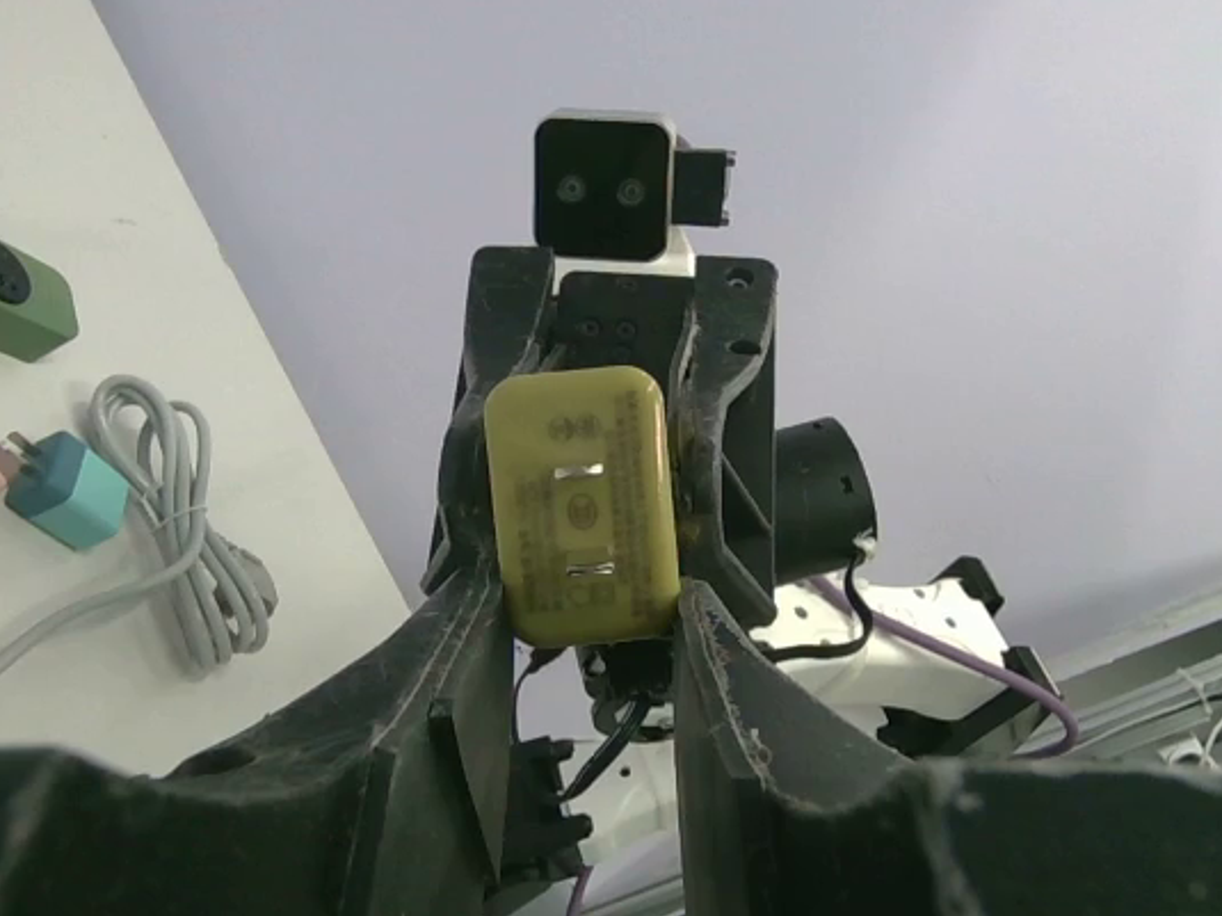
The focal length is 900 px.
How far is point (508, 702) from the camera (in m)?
0.13
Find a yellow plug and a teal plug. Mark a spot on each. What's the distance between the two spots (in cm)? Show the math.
Yellow plug: at (574, 437), depth ≈ 13.4 cm
Teal plug: at (67, 492), depth ≈ 42.1 cm
Gap across the image ≈ 25.7 cm
Depth gap = 42.1 - 13.4 = 28.7 cm
Straight-line distance = sqrt(gap across the image^2 + depth gap^2) = sqrt(25.7^2 + 28.7^2) = 38.5 cm
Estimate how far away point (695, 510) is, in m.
0.16
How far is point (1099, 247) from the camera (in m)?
0.77
